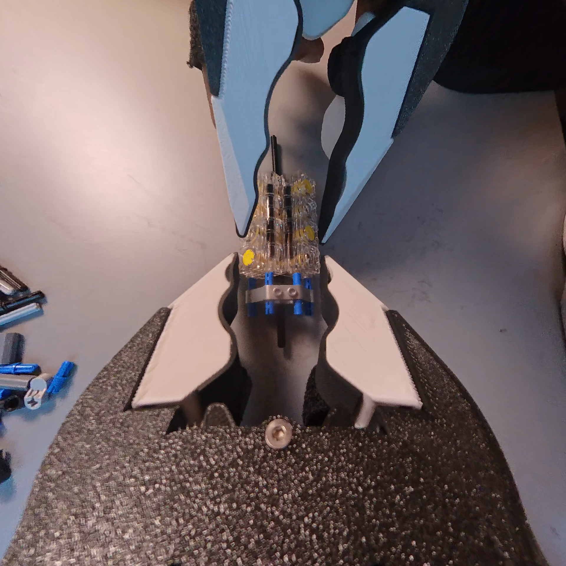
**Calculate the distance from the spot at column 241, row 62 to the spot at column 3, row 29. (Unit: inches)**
Close to 8.8 in.

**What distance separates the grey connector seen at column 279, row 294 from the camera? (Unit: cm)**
Around 13.0 cm.

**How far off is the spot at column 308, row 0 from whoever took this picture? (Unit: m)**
Its depth is about 0.101 m.

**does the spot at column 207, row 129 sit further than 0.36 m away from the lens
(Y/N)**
N.

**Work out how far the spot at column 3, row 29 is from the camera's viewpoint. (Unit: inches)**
6.7 in, roughly.

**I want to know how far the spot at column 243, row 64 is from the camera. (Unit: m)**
0.089 m from the camera.

